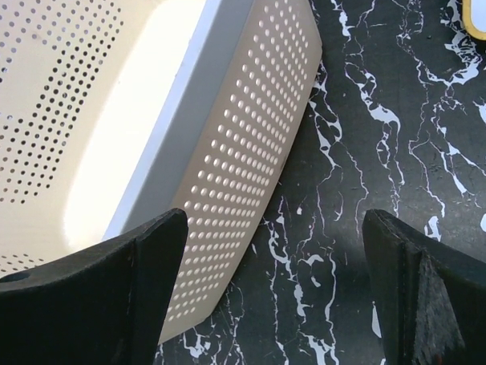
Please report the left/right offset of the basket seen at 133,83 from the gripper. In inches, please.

Left by 7.1 in.

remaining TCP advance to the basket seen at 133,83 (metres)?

0.274 m.

